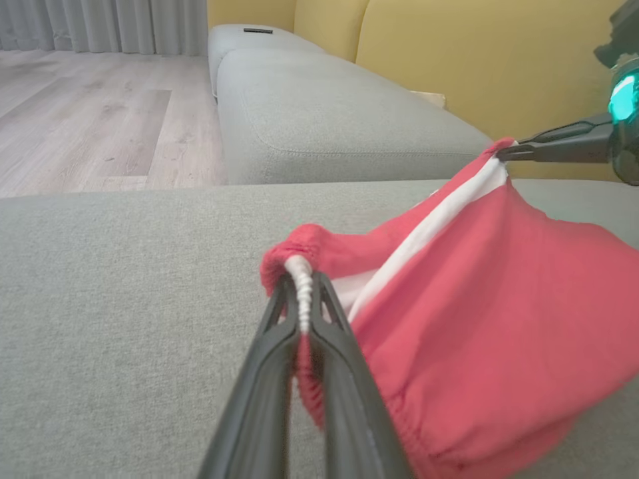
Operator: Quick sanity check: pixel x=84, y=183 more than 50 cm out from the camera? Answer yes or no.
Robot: yes
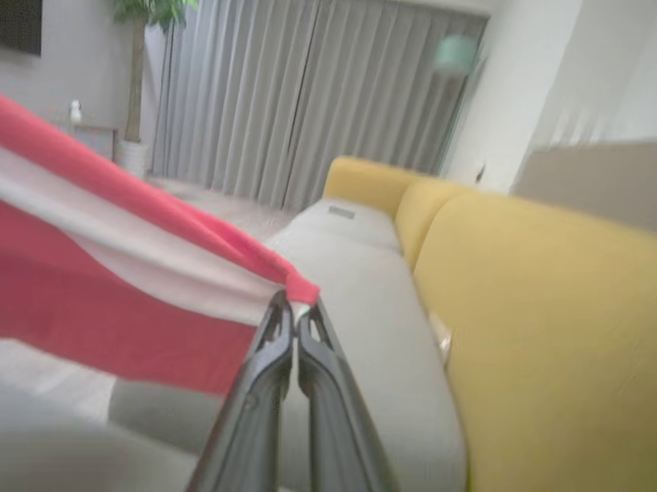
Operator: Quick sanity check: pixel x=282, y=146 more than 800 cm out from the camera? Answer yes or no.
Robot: no
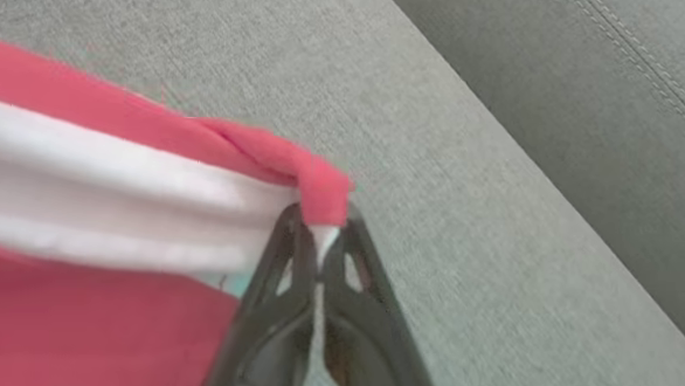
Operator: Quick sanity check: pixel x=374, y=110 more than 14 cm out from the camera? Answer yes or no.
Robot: yes
